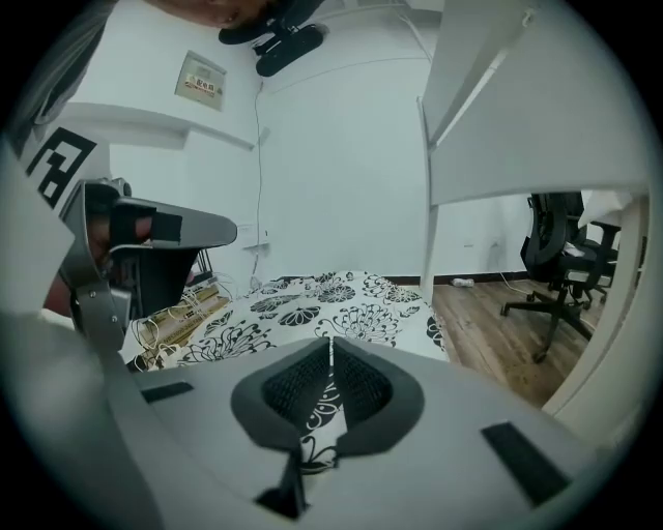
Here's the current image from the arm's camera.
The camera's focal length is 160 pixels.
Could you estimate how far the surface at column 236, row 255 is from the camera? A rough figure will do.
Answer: around 112 cm
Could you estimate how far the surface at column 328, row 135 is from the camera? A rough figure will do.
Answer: around 105 cm
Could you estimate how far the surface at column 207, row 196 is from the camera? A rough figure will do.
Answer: around 87 cm
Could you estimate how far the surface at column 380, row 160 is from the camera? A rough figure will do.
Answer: around 101 cm
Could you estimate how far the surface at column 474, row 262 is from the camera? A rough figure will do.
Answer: around 100 cm
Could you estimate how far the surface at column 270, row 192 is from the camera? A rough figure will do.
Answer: around 134 cm
